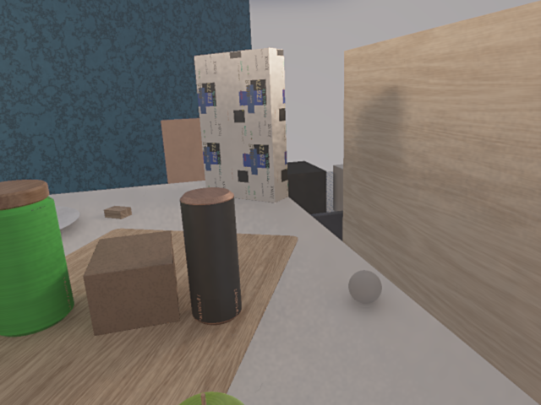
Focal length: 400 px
The depth at the ball at [364, 287] is 41.7 centimeters.
The picture puts the box at [132, 283] at a depth of 38.9 centimeters.
The Euclidean distance from the can at [211, 254] to the ball at [364, 287] measures 16.5 centimeters.
Between the surface at [179, 267] and the can at [211, 254], the greater distance from the camera belongs to the surface at [179, 267].
